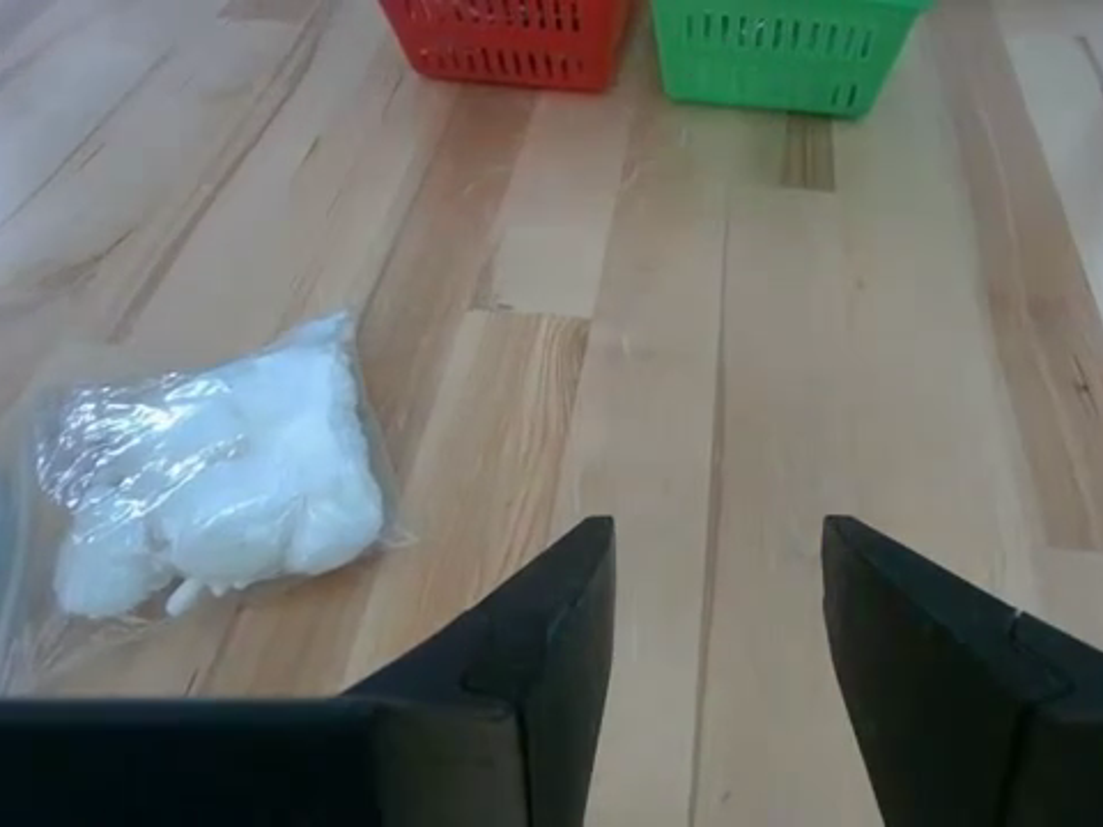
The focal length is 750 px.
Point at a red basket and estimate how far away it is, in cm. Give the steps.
Position in the image: (543, 44)
Opposite edges: (403, 45), (616, 45)
Size in the image = 616 − 403 = 213 px
Actual size ≈ 9.6 cm
Depth = focal length × actual size ÷ size in the image = 750 × 9.6 ÷ 213 = 33.8 cm
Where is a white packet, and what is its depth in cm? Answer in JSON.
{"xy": [205, 481], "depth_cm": 18.7}
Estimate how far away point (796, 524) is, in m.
0.211
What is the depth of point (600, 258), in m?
0.274
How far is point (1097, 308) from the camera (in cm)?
26.4
